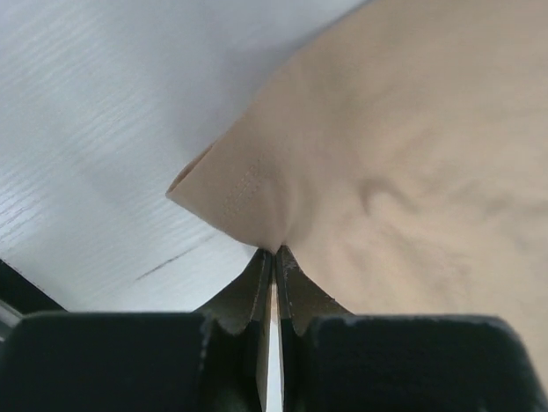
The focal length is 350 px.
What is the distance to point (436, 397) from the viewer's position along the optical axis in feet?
0.094

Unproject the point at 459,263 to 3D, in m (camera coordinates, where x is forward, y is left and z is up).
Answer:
(0.195, -0.106, -0.033)

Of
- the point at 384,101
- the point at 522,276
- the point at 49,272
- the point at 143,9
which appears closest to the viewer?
the point at 143,9

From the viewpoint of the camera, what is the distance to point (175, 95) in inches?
5.66

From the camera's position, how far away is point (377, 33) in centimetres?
14.0

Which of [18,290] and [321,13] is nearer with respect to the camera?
[321,13]

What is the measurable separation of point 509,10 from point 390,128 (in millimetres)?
65

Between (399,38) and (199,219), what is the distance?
0.122 m

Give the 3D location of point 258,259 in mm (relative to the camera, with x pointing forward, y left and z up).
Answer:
(120, 6, -19)

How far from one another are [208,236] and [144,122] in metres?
0.064

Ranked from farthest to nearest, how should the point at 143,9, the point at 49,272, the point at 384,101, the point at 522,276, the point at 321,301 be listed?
the point at 522,276 → the point at 49,272 → the point at 384,101 → the point at 143,9 → the point at 321,301

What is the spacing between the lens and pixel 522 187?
0.177 m

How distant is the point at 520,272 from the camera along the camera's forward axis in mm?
202

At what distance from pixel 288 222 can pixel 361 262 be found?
50 millimetres

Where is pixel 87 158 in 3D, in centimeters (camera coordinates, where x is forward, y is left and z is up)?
(15.0, 8.2, 2.0)

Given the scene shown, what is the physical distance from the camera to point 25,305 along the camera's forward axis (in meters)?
0.181

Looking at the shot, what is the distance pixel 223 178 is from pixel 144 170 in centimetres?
3.6

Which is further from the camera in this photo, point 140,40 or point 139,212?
point 139,212

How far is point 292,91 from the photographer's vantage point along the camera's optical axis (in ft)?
0.481

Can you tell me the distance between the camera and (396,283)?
19.6 centimetres

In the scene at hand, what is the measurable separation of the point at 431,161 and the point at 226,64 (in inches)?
4.14

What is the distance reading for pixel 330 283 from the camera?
18.9 cm
